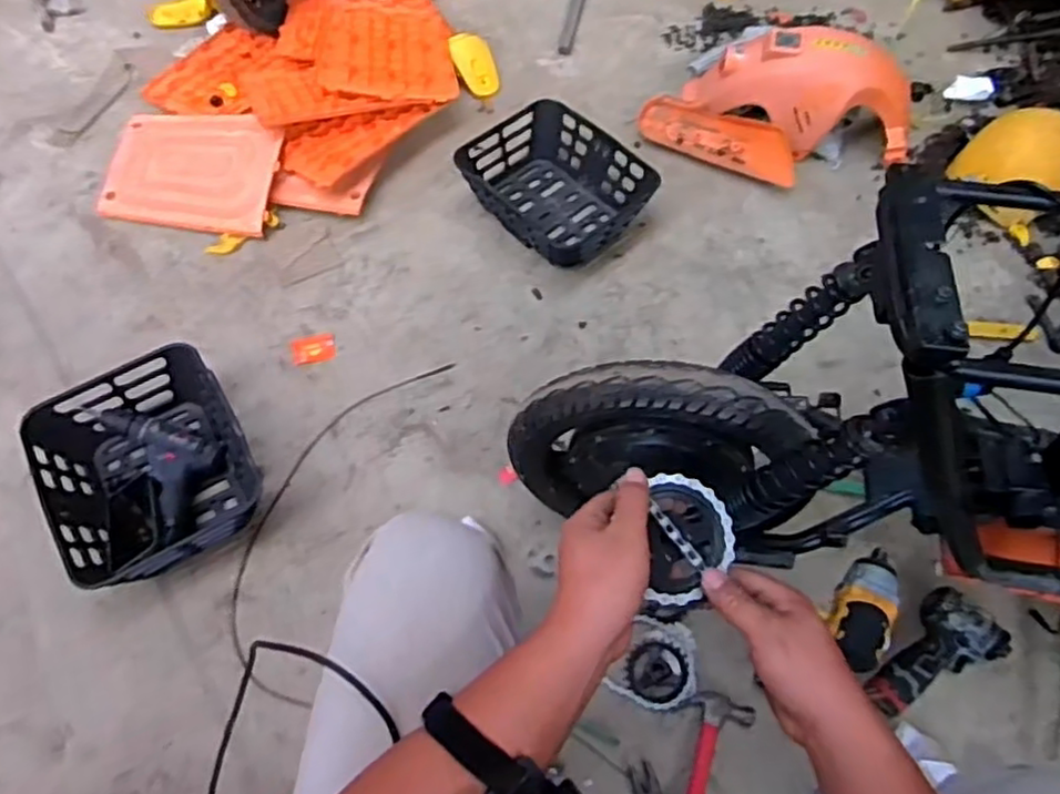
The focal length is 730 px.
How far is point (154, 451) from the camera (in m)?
1.023
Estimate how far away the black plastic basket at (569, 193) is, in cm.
140.9
